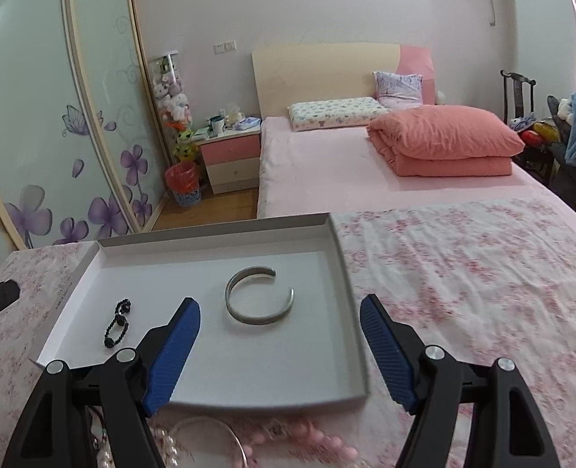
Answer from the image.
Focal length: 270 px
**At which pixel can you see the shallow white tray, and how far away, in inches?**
[346, 297], 8.9 inches

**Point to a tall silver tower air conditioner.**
not in the image

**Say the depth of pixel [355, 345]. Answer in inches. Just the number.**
7.6

